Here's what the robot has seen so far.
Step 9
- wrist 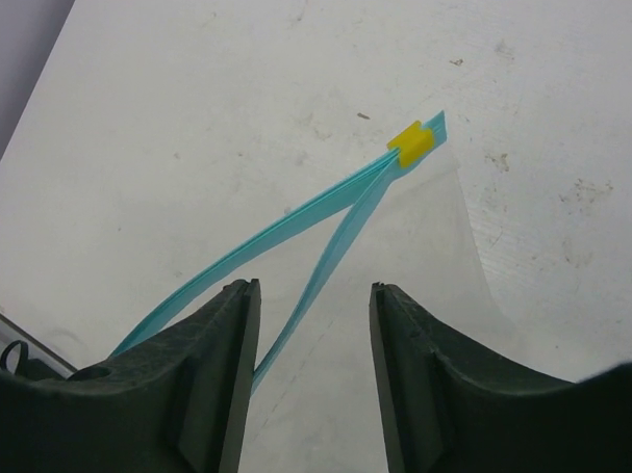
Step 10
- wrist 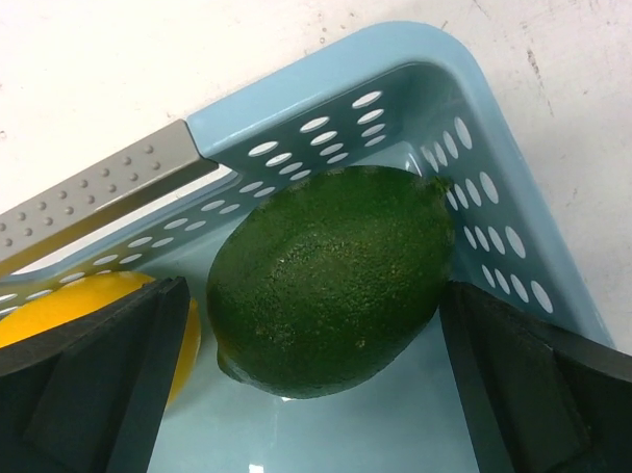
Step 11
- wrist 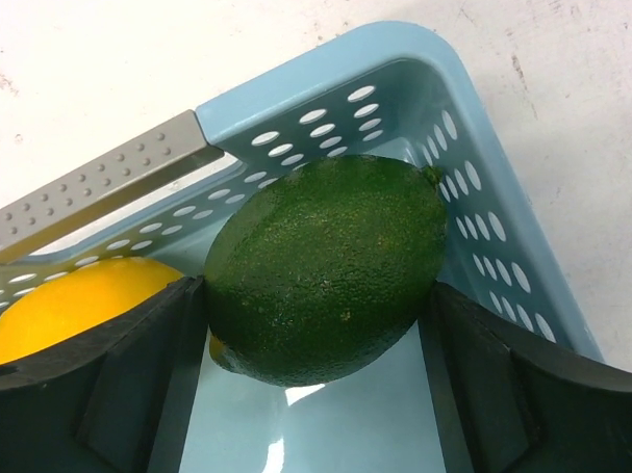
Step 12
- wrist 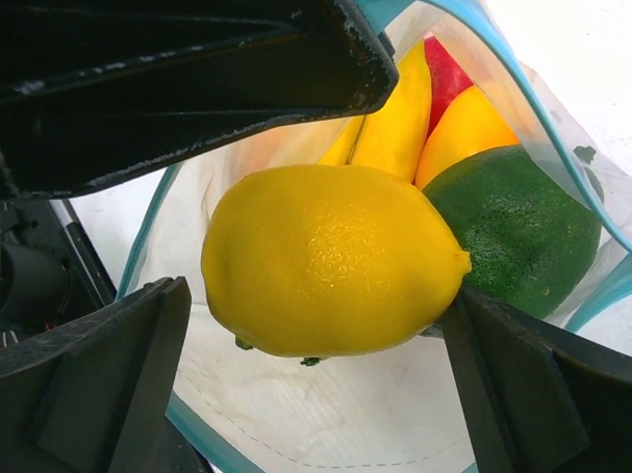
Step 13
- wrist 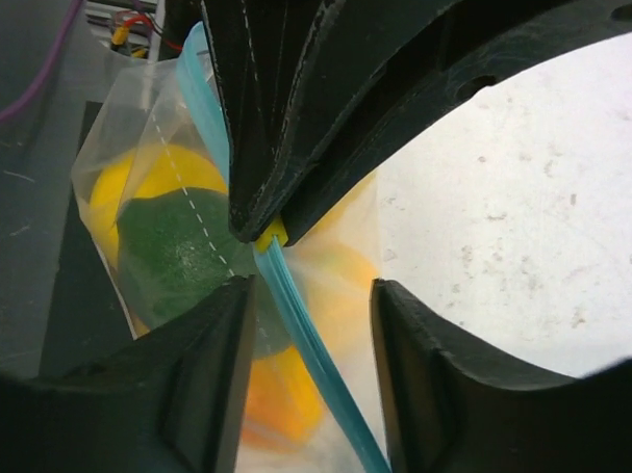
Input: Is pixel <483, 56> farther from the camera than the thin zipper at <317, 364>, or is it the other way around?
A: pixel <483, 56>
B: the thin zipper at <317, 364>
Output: B
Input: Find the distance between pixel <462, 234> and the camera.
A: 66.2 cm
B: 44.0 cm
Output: B
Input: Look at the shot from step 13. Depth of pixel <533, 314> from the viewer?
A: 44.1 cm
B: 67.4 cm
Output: A
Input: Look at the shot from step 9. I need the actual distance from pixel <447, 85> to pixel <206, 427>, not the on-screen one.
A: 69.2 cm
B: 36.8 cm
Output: B
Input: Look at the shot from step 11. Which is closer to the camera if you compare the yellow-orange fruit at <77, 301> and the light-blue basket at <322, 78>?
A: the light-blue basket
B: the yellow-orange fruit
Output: A
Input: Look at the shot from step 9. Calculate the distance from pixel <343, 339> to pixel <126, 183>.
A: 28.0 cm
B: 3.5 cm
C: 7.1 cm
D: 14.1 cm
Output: A
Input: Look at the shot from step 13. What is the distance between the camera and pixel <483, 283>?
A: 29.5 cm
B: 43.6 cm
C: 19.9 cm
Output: B
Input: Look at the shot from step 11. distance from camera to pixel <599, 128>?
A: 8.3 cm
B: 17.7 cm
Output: B
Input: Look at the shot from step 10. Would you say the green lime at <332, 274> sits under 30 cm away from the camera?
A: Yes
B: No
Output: A
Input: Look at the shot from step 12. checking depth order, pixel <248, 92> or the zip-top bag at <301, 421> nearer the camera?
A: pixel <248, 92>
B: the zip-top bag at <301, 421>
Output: A
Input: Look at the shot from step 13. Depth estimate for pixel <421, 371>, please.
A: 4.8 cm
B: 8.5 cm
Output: B
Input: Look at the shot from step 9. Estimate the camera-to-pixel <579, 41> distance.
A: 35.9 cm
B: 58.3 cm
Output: A
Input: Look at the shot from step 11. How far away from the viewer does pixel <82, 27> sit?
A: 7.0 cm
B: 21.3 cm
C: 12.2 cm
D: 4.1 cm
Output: B
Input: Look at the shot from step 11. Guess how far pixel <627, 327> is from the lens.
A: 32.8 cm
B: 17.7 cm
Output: B
